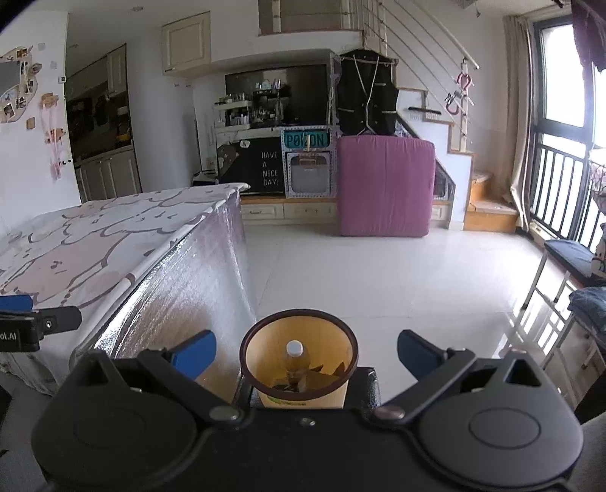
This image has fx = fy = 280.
How far is it from point (327, 74) over to point (350, 428)?
Options: 2.67m | 1.68m | 1.06m
2.67m
Give me the range from the camera to point (253, 47).
Options: 1.64m | 0.97m
1.64m
How far away does point (327, 74) sit from the point where this was shot?
Options: 2.10m | 1.00m
2.10m
Next, the distance between point (253, 47) and point (109, 149).
Options: 0.24m | 1.82m | 0.92m | 0.47m
1.82m
Is the camera closer to point (350, 428) than to point (499, 56)?
Options: Yes | No
Yes
What's the range from the camera to point (109, 149)?
Options: 1.19m | 0.64m | 0.34m | 2.22m
2.22m
Taking 3.1m as the threshold, is point (290, 303) beyond it from the camera?
Options: Yes | No
No
Give me the range from the camera to point (470, 134).
Options: 2.16m | 3.29m
2.16m
